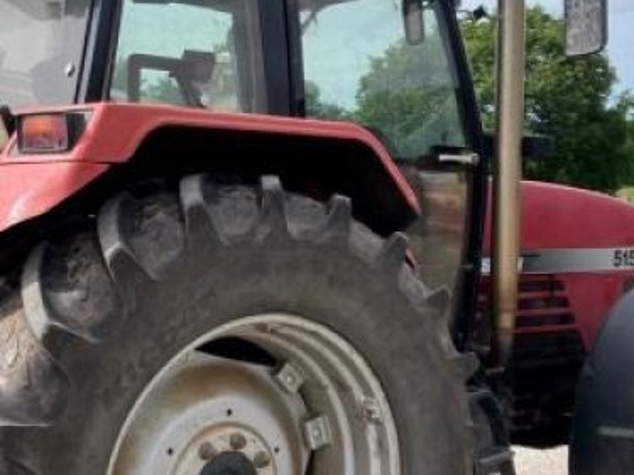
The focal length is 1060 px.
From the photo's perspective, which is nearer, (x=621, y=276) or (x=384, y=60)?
(x=384, y=60)

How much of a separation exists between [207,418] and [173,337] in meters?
0.43

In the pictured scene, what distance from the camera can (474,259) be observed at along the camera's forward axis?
150 inches

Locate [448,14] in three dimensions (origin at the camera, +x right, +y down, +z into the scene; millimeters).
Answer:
(453, -766, 3766)

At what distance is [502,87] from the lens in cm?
374

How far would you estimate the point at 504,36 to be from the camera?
3.81m

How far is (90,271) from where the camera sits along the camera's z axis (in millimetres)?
2294

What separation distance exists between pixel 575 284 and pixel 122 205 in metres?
2.64

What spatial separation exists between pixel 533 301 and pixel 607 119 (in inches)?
1261

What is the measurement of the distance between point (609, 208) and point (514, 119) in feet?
4.02

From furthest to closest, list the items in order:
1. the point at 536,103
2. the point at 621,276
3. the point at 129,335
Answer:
the point at 536,103 → the point at 621,276 → the point at 129,335

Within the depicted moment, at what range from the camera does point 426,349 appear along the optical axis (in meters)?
2.81

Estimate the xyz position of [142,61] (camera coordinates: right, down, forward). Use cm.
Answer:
(-47, -48, 292)

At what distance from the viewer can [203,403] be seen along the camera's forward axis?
273 centimetres

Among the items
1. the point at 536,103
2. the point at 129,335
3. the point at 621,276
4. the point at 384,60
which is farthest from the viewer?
the point at 536,103

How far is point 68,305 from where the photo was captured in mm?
2229

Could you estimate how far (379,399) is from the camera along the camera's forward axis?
2.78 metres

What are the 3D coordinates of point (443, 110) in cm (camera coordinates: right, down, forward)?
(44, -44, 376)

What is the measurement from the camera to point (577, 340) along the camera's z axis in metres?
4.56

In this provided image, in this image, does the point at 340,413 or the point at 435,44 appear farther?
the point at 435,44

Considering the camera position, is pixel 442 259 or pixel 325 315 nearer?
pixel 325 315

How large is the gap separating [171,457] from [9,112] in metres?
0.93

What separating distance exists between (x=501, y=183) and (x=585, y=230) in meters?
0.96
